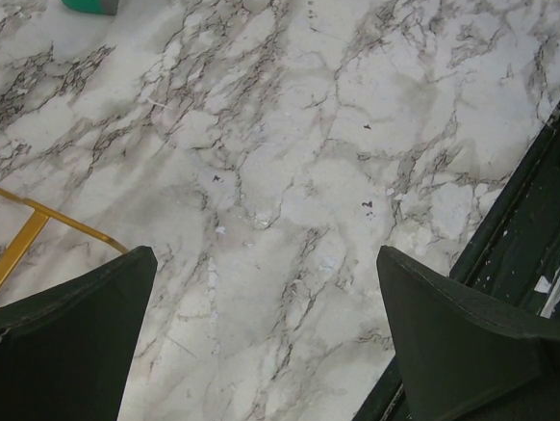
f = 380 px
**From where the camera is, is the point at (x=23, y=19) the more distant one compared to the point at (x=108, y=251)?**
yep

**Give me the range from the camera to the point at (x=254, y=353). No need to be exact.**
12 in

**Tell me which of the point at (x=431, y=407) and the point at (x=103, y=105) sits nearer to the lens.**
the point at (x=431, y=407)

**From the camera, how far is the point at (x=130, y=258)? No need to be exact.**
5 in

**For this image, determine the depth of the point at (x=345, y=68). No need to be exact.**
15 in

